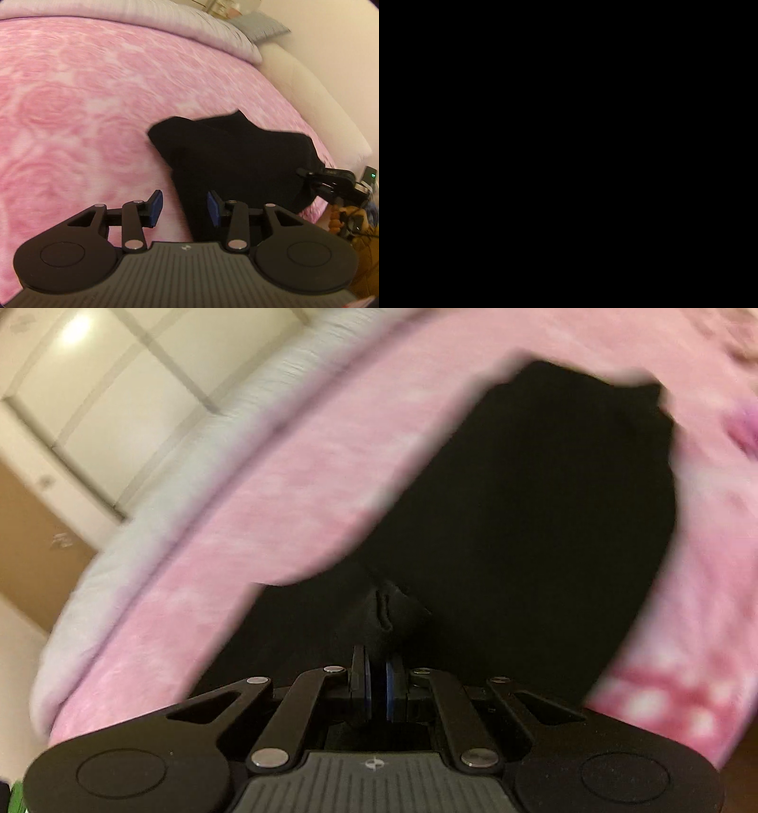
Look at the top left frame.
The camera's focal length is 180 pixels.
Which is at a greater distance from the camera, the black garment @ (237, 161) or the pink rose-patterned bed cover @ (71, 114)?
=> It would be the black garment.
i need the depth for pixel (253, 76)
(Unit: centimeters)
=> It's roughly 88 cm from the lens.
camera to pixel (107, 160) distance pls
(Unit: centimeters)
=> Looks like 20 cm.
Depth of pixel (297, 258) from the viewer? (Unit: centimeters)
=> Estimated at 5 cm.
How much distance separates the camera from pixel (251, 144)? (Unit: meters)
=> I'd estimate 0.35 m.
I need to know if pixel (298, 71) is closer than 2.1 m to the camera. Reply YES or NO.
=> YES
